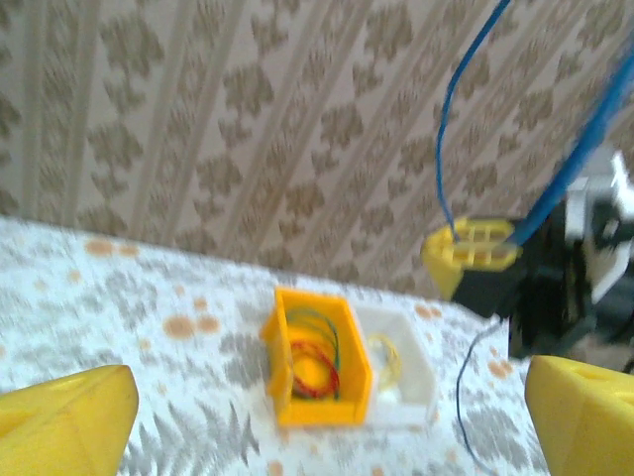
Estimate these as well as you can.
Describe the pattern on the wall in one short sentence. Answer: The wall has brownish floral or leafy motifs with stripes on a paler background.
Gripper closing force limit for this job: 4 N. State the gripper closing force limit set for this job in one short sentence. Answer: The gripper closing force limit is 4 N.
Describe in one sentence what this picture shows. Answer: A blurry wrist-camera view shows two yellow gripper fingers in front of a patterned surface holding small bins with coiled cables, with a black, white and yellow device on the right and patterned wallpaper behind.
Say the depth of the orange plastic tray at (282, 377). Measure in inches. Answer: 18.7 inches.
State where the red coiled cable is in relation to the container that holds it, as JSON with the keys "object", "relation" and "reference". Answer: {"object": "red coiled cable", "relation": "in", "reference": "orange-yellow bin"}
